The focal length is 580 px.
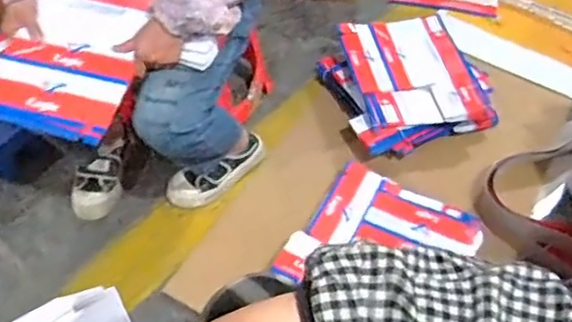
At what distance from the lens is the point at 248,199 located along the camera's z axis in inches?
54.17

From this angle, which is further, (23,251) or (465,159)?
(465,159)

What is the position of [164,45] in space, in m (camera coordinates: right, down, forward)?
(-0.208, -0.201, 1.031)

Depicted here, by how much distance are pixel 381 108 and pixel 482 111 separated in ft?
0.851

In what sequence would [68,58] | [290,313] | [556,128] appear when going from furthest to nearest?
[556,128], [68,58], [290,313]

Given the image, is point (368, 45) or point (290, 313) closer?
point (290, 313)

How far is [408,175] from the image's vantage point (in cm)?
144.8

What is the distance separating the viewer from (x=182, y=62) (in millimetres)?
1051

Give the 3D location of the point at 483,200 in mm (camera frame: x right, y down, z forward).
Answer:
(447, 89, 1285)

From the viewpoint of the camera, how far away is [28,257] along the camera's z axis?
136.4 cm

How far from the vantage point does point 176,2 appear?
987mm

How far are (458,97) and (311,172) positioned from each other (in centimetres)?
40.9

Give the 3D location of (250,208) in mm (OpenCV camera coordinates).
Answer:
(-78, 107, 1367)

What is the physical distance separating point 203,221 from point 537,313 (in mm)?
1139

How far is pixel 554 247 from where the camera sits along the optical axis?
3.958ft

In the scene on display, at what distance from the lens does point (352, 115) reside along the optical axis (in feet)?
4.950

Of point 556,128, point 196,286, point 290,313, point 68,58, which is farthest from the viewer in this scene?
point 556,128

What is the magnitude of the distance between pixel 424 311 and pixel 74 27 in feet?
3.111

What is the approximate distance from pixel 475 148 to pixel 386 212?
0.386m

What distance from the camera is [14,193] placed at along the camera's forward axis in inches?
56.04

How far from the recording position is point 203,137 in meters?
1.086

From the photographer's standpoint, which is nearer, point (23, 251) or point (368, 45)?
point (23, 251)

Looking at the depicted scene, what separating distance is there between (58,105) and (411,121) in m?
0.780
